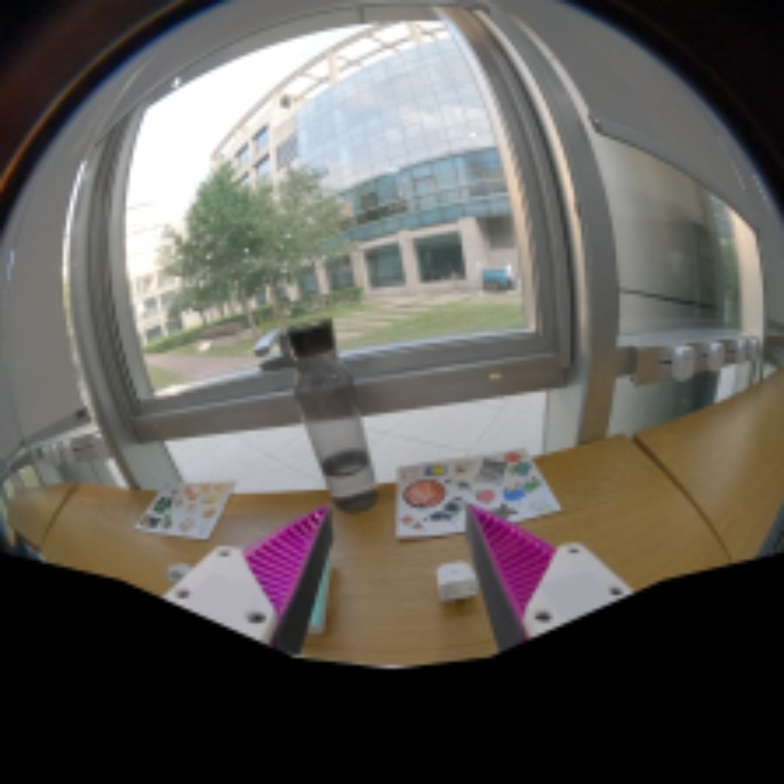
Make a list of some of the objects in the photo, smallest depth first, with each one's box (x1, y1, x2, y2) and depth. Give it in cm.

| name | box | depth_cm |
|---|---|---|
| teal box | [308, 556, 332, 634] | 22.5 |
| clear water bottle | [287, 318, 378, 511] | 34.3 |
| sticker sheet | [396, 448, 560, 539] | 40.3 |
| sticker sheet | [133, 483, 234, 539] | 42.9 |

